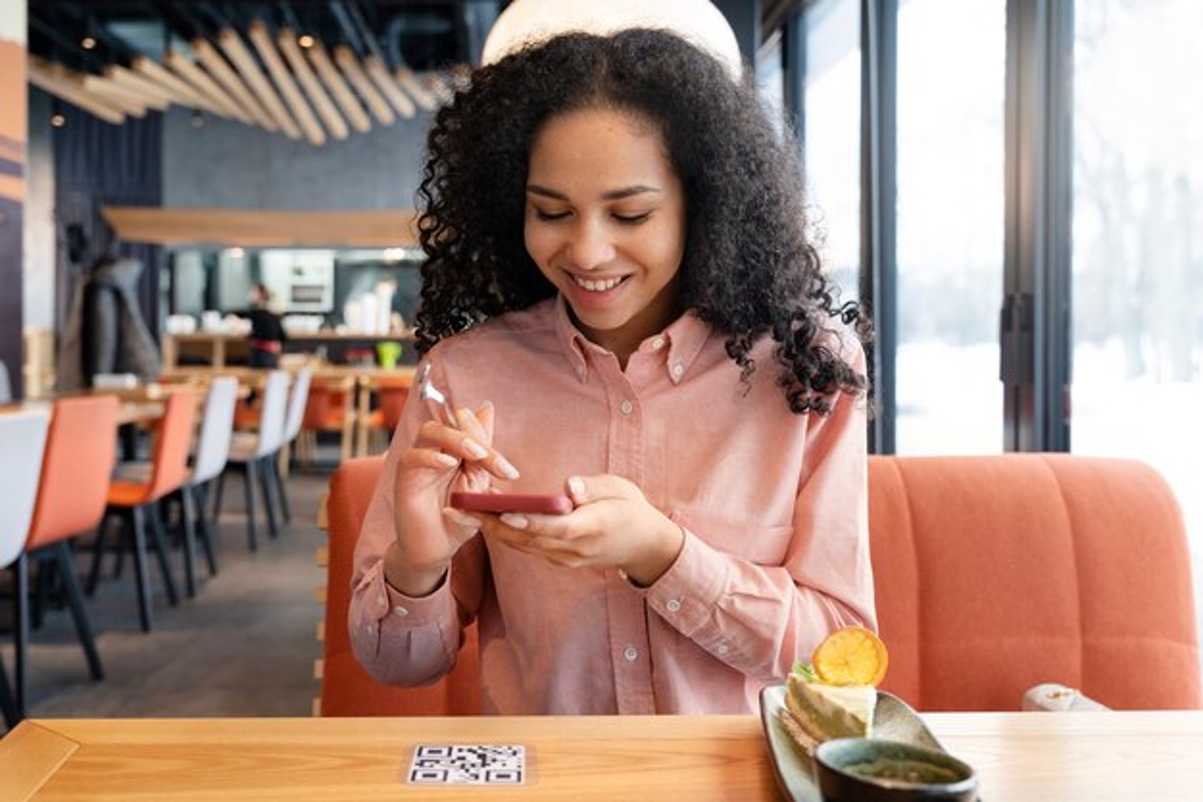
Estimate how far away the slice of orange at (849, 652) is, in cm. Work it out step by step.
Opposite edges: (809, 659), (888, 659)
Real size ≈ 6.6 cm
Size in the image = 888 − 809 = 79 px
Focal length ≈ 1150 px
Distance = focal length × real size / size in the image = 1150 × 6.6 / 79 = 96.1 cm
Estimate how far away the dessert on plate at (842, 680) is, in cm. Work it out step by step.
Opposite edges: (839, 629), (838, 739)
Real size ≈ 9.1 cm
Size in the image = √((839 − 838)² + (739 − 629)²) = 110 px
Distance = focal length × real size / size in the image = 1150 × 9.1 / 110 = 95.1 cm
